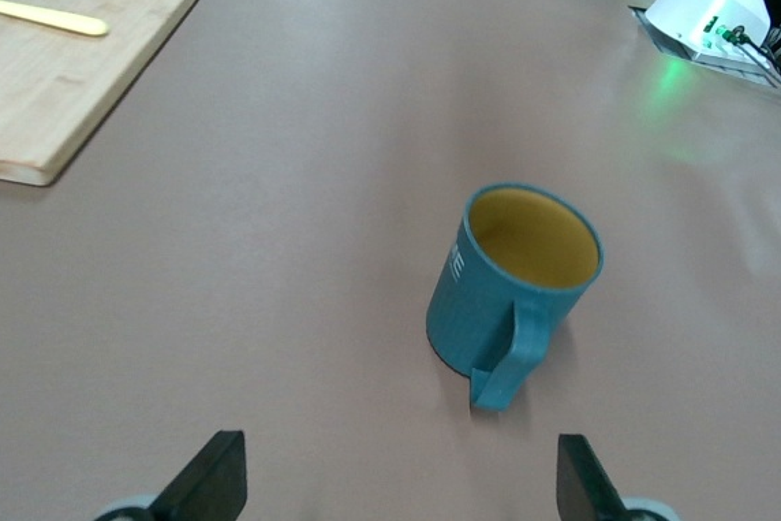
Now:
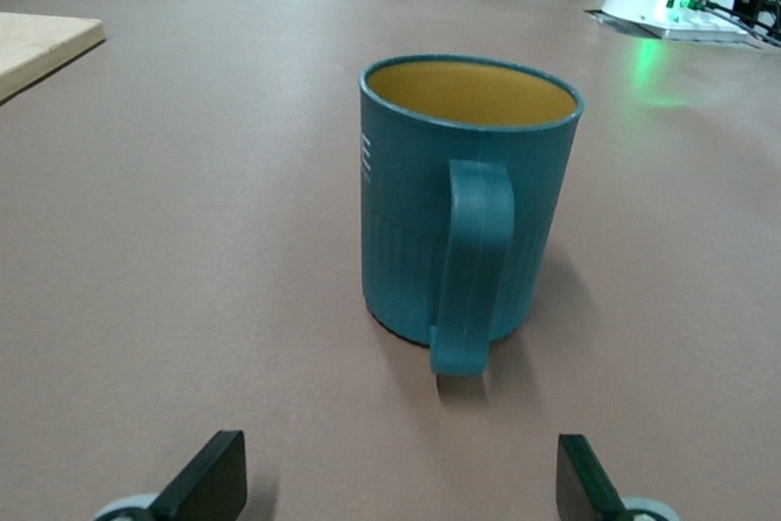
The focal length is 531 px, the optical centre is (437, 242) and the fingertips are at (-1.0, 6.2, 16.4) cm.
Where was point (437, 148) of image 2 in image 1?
[509, 291]
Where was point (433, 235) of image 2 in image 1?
[492, 329]
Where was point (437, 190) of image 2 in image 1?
[502, 309]
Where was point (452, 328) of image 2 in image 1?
[493, 388]
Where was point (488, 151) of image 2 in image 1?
[539, 299]
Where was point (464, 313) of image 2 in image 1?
[503, 382]
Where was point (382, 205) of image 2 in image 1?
[462, 301]
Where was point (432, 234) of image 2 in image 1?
[491, 328]
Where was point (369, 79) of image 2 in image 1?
[469, 211]
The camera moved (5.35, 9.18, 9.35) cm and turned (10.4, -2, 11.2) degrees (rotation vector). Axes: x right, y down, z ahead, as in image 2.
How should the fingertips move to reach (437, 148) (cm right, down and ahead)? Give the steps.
Same point in image 1: (509, 291)
Lens distortion: small
Corrected for the turn = (509, 291) rotated by (-10.4, 2, -11.2) degrees = (549, 373)
Disparity in y = 373 - 148 = 225 px
Pixels from centre = 373 - 242 = 131 px
Depth = (focal length * move down - pixels from centre * move ahead) / disparity = (531 * 9.18 - 131 * 9.35) / 225 = (4874.58 - 1224.85) / 225 = 3649.73 / 225 = 16.2 cm
Right of the camera = (x - centre x) * depth / focal length = (437 - 437) * 16.2 / 531 = 0.0 cm
Down from the camera = (y - centre y) * depth / focal length = (148 - 242) * 16.2 / 531 = -2.9 cm
Offset = (right, down, depth) - fingertips = (0.0, -2.9, 16.2) - (-1.0, 6.2, 16.4) = (1.0, -9.1, -0.2) cm
Between the fingers? no
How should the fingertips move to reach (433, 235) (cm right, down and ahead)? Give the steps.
Same point in image 1: (492, 329)
Lens distortion: small
Corrected for the turn = (492, 329) rotated by (-10.4, 2, -11.2) degrees = (540, 417)
Disparity in y = 417 - 235 = 182 px
Pixels from centre = 417 - 242 = 175 px
Depth = (focal length * move down - pixels from centre * move ahead) / disparity = (531 * 9.18 - 175 * 9.35) / 182 = (4874.58 - 1636.25) / 182 = 3238.33 / 182 = 17.8 cm
Right of the camera = (x - centre x) * depth / focal length = (433 - 437) * 17.8 / 531 = -0.1 cm
Down from the camera = (y - centre y) * depth / focal length = (235 - 242) * 17.8 / 531 = -0.2 cm
Offset = (right, down, depth) - fingertips = (-0.1, -0.2, 17.8) - (-1.0, 6.2, 16.4) = (0.9, -6.4, 1.4) cm
Between the fingers? no
